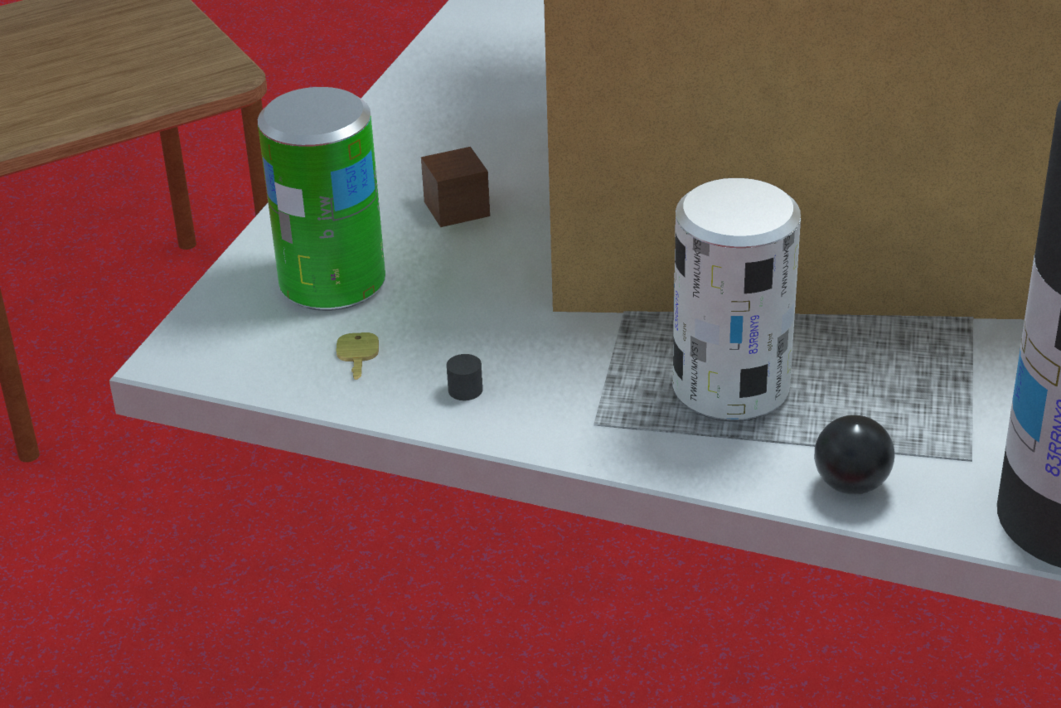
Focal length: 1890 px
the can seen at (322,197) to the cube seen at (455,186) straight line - 0.134 m
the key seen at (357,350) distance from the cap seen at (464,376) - 0.082 m
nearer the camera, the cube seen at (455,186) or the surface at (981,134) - the surface at (981,134)
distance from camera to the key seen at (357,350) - 1.109 m
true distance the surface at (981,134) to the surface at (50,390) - 1.880 m
